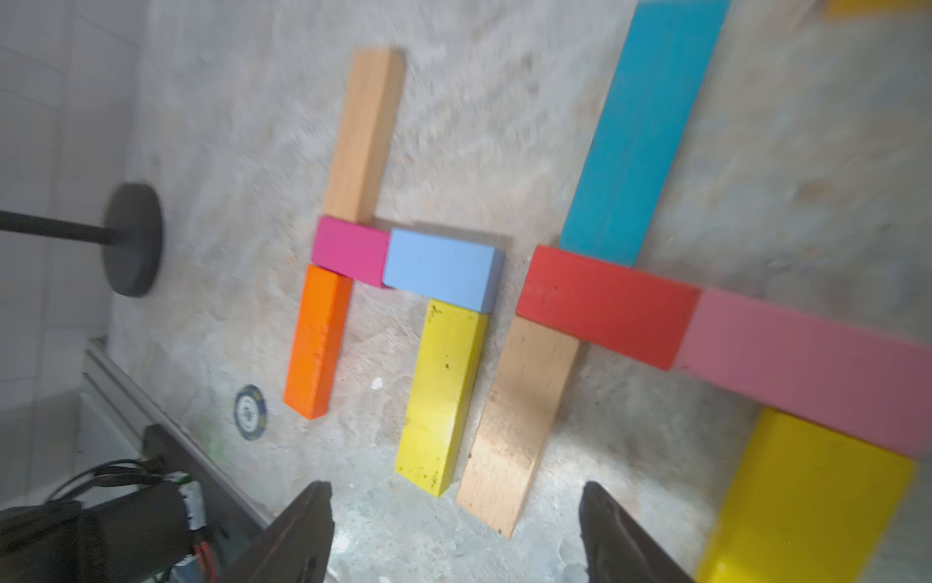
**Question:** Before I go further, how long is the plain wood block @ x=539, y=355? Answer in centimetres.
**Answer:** 8.9 cm

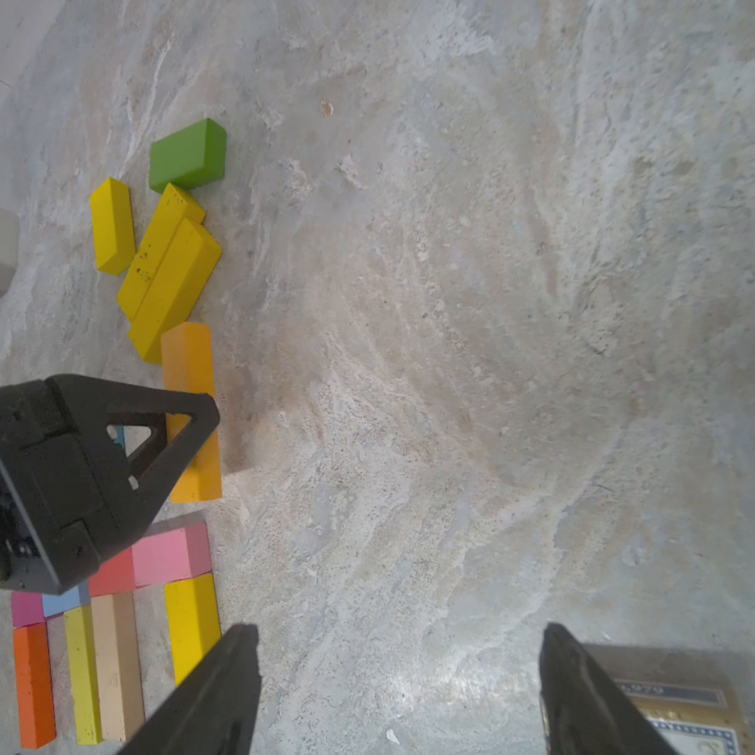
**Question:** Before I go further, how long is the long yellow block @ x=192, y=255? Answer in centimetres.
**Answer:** 9.4 cm

